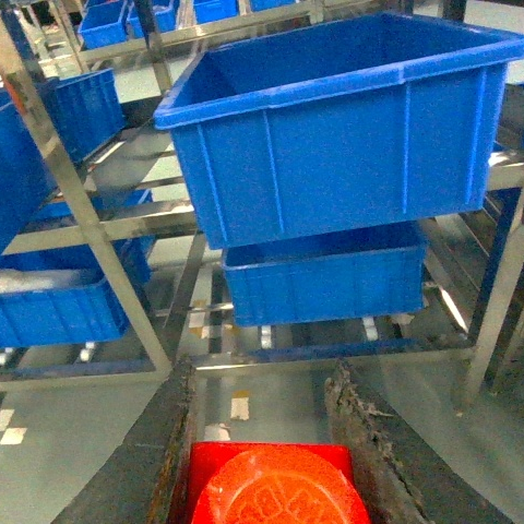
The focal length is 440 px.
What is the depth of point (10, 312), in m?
1.071
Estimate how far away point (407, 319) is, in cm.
122.9
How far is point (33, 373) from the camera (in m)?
1.075
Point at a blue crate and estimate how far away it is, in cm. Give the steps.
Position in the image: (370, 131)
Edges: (176, 150), (500, 100)
Apparent size = √((500 - 176)² + (150 - 100)²) = 328 px
Actual size ≈ 32.1 cm
Depth = focal length × actual size / apparent size = 440 × 32.1 / 328 = 43.1 cm
